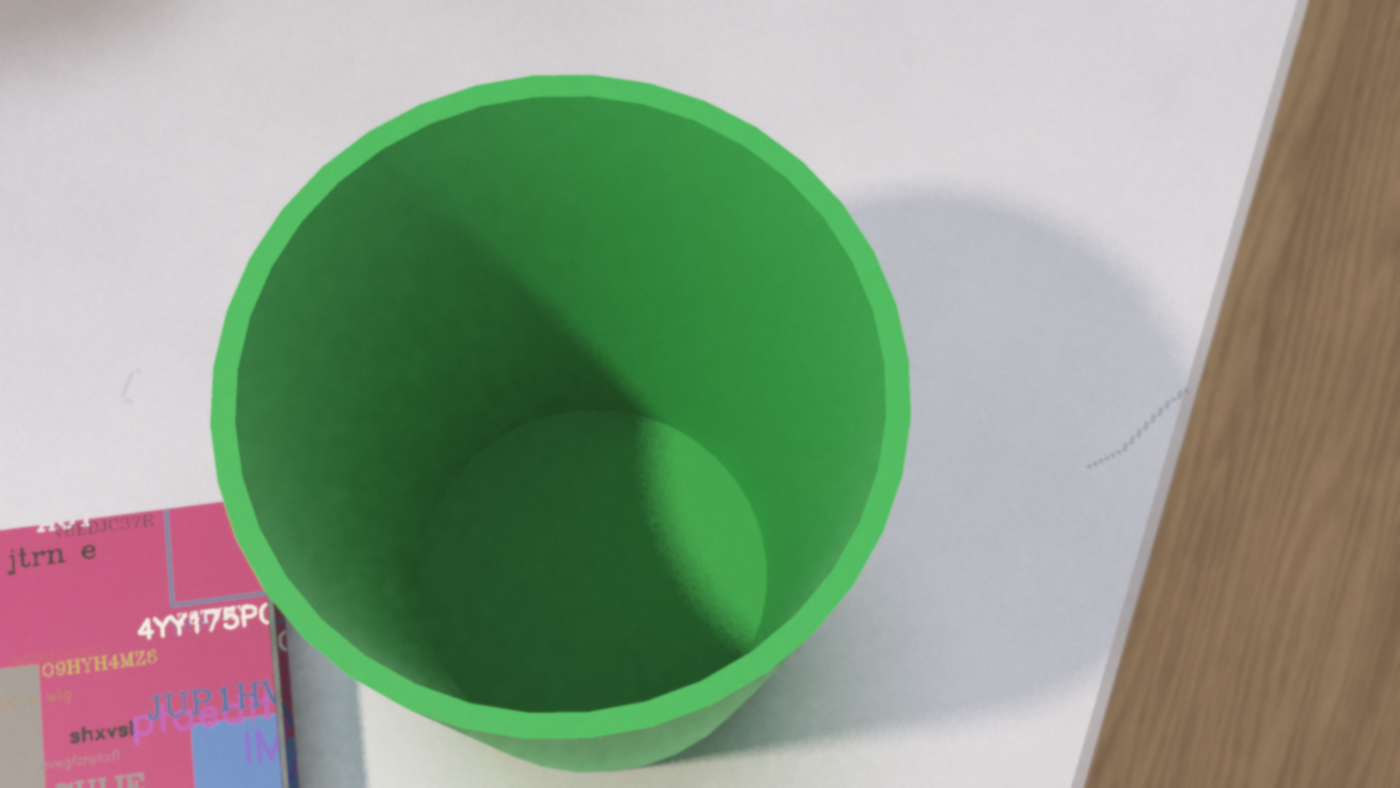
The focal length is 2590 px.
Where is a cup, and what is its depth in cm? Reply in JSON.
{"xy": [562, 414], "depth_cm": 40.2}
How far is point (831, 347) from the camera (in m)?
0.33
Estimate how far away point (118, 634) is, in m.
0.38
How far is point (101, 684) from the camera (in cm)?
37.4
